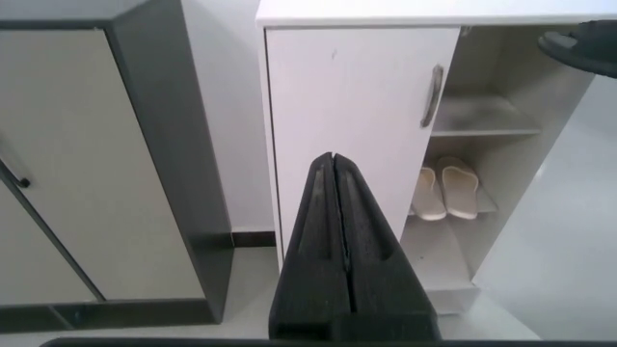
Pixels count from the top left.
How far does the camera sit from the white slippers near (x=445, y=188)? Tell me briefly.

It's about 75.2 cm away.

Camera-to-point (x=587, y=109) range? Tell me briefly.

Point (x=587, y=109) sits about 47.8 cm away.

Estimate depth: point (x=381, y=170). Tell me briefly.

I'd say 53.7 cm.

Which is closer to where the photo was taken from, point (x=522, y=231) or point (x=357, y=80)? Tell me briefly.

That's point (x=357, y=80).

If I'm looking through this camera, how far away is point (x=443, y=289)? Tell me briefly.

Maybe 81.5 cm.

